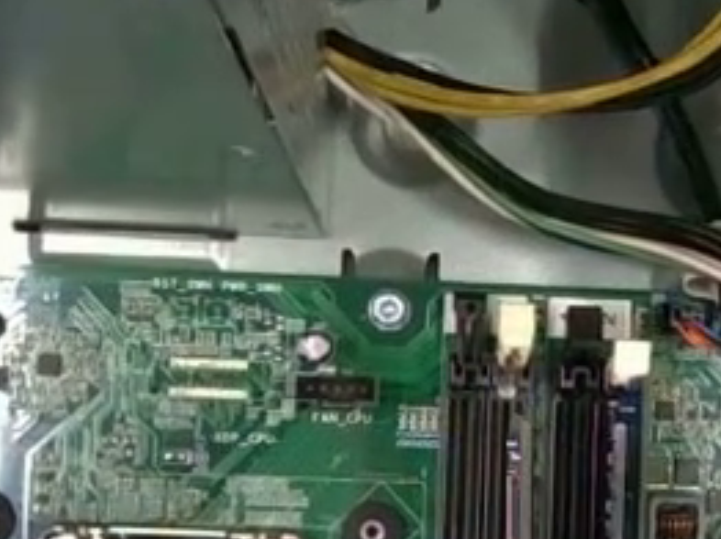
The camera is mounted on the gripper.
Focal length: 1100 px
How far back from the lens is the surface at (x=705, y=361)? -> I'd estimate 0.211 m.
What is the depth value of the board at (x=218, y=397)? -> Its depth is about 0.214 m.
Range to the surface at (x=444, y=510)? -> It's 0.206 m away.
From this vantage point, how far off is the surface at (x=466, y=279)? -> That's 0.225 m.
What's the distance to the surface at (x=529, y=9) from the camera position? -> About 0.232 m from the camera.
